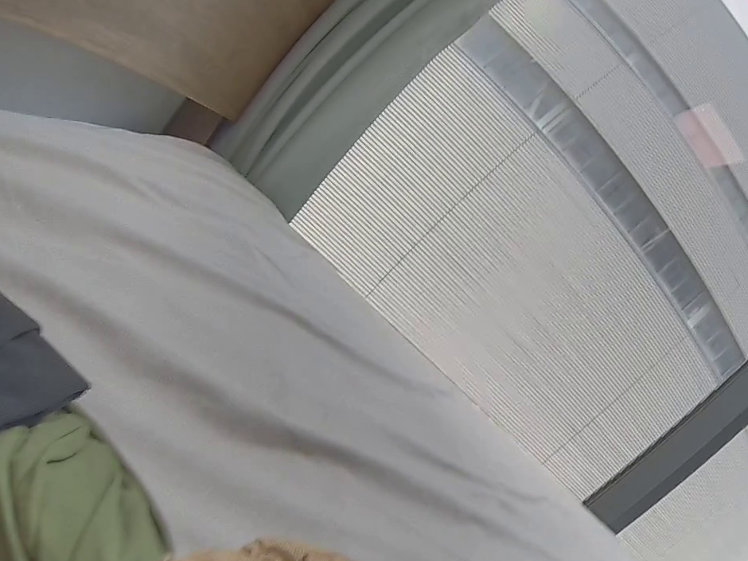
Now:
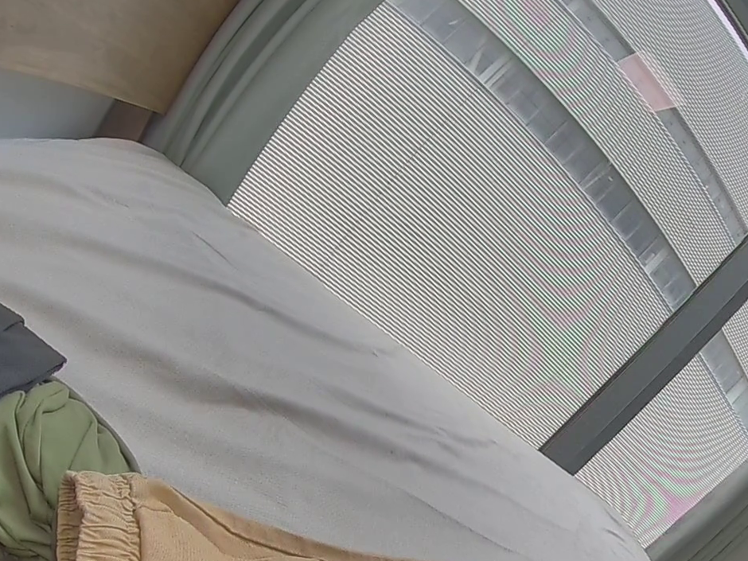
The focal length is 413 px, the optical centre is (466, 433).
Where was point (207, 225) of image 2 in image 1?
[268, 240]
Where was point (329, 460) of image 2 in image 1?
[392, 524]
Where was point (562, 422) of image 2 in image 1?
[600, 484]
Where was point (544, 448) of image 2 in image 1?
[587, 506]
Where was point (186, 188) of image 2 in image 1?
[249, 198]
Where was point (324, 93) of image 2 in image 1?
[394, 124]
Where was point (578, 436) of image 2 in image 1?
[616, 501]
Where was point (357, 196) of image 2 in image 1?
[418, 233]
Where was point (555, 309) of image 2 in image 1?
[608, 366]
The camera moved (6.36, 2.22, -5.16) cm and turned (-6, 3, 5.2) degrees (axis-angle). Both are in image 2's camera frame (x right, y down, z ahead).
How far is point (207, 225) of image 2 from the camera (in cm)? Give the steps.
Match in image 1: (268, 240)
Lens distortion: too large to triangulate
Estimated depth ≈ 64.7 cm
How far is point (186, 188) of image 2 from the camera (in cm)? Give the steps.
Match in image 1: (249, 198)
Lens distortion: too large to triangulate
Estimated depth ≈ 69.4 cm
